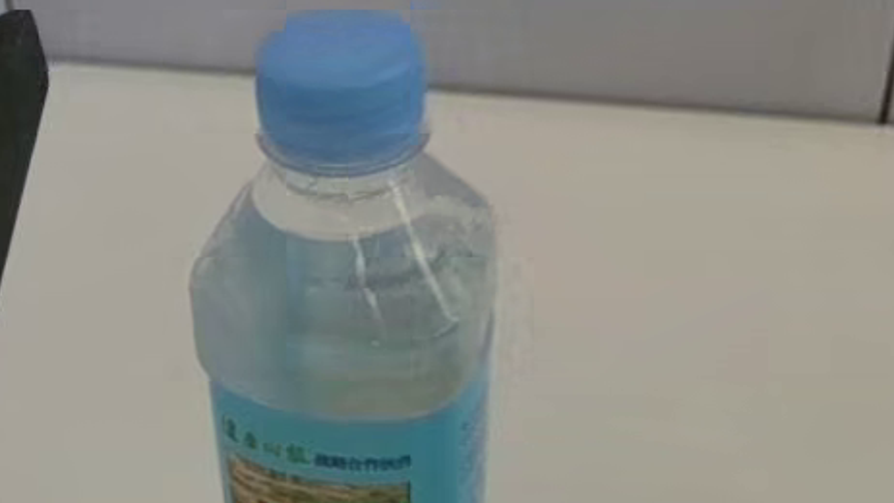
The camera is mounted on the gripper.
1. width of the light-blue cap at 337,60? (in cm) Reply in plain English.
Width-wise, the light-blue cap at 337,60 comes in at 3.1 centimetres.
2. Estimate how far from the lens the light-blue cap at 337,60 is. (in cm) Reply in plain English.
The photo places the light-blue cap at 337,60 at a depth of 22.9 centimetres.
